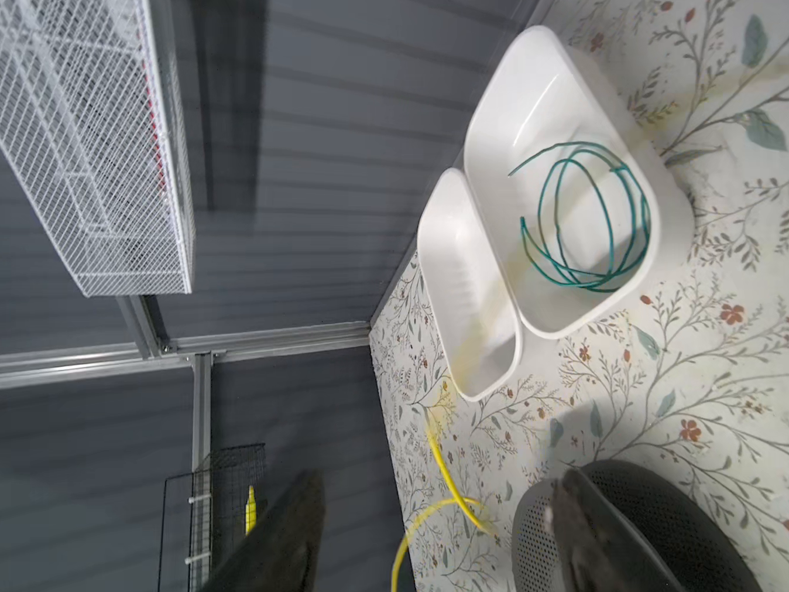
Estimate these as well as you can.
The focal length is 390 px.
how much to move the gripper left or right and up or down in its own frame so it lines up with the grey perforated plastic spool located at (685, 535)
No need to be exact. It's 17 cm right and 19 cm down.
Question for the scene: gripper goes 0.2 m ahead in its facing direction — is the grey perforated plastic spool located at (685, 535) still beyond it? No.
